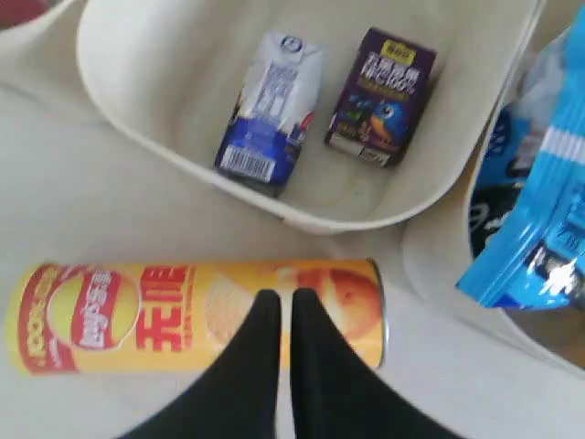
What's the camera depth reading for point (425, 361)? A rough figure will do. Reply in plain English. That's 31 cm.
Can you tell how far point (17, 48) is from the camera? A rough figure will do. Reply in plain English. Somewhere near 21 cm.
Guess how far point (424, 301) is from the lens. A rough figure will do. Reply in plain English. Estimated at 32 cm.
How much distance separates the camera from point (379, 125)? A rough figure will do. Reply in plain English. Depth: 29 cm.
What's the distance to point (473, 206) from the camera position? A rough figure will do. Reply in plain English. 19 cm.
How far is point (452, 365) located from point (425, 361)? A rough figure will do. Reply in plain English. About 2 cm.
